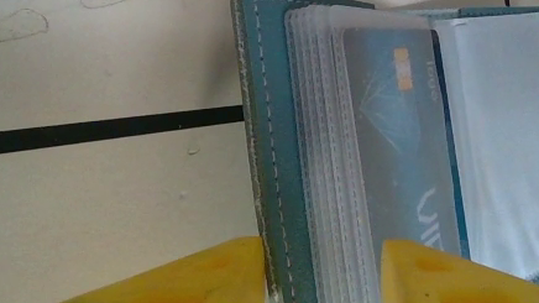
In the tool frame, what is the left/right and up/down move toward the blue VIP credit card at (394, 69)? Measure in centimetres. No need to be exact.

2 centimetres to the right; 2 centimetres up

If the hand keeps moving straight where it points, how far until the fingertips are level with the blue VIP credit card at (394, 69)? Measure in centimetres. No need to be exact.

4 centimetres

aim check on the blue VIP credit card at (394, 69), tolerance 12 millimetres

no

